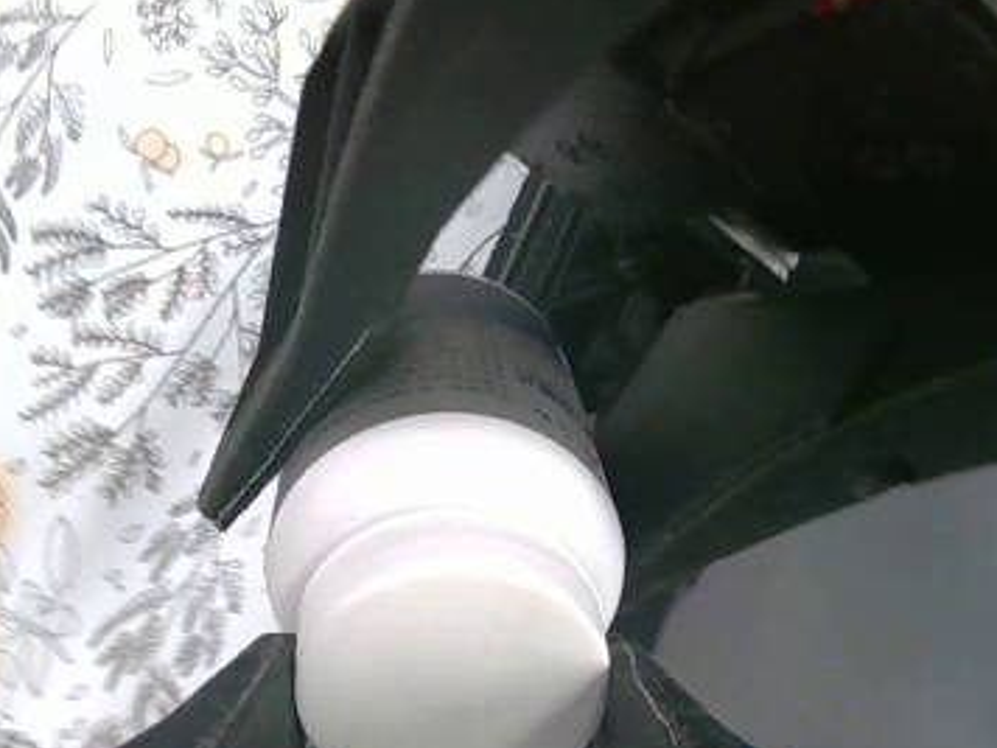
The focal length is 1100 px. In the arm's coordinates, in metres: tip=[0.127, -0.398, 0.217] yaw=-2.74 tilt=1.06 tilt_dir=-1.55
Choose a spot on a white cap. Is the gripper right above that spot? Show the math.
White cap: pixel (449, 626)
Spot straight below the gripper: (452, 664)
Gap right in the picture ~ -0.012 m
Gap up in the picture ~ 0.005 m
Picture right, in the arm's axes = (cos(yaw), sin(yaw)) = (cos(-2.74), sin(-2.74)) = (-0.920, -0.391)
Picture up, in the arm's axes = (-sin(yaw), cos(yaw)) = (0.391, -0.920)
Move = gap right * picture right + gap up * picture up = -0.012 * (-0.920, -0.391) + 0.005 * (0.391, -0.920) = (0.013, 0.000) m
Target = tip + move = (0.127, -0.398) + (0.013, 0.000) = (0.140, -0.398) m
Length of the move = sqrt(0.013**2 + 0.000**2) = 0.013 m
Lined up (within 0.02 m)? 0.013 < 0.02, so yes
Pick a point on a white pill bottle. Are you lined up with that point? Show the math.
White pill bottle: pixel (443, 547)
Spot straight below the gripper: (452, 664)
Gap right in the picture ~ -0.013 m
Gap up in the picture ~ 0.014 m
Picture right, in the arm's axes = (cos(yaw), sin(yaw)) = (cos(-2.74), sin(-2.74)) = (-0.920, -0.391)
Picture up, in the arm's axes = (-sin(yaw), cos(yaw)) = (0.391, -0.920)
Move = gap right * picture right + gap up * picture up = -0.013 * (-0.920, -0.391) + 0.014 * (0.391, -0.920) = (0.017, -0.008) m
Target = tip + move = (0.127, -0.398) + (0.017, -0.008) = (0.144, -0.406) m
Length of the move = sqrt(0.017**2 + (-0.008)**2) = 0.019 m
Lined up (within 0.02 m)? 0.019 < 0.02, so yes
